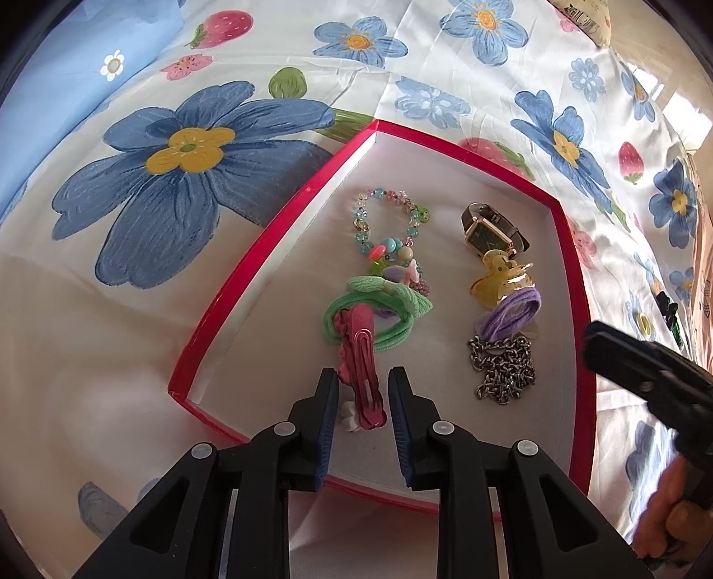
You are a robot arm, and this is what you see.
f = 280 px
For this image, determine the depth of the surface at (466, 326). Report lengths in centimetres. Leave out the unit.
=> 15.9
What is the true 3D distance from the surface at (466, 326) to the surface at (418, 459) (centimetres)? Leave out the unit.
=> 10.8
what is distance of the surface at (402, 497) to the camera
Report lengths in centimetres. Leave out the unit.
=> 9.5
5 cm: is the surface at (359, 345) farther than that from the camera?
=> Yes.
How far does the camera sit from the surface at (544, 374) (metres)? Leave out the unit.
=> 0.147
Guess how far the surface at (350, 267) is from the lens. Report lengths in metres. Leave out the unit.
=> 0.169
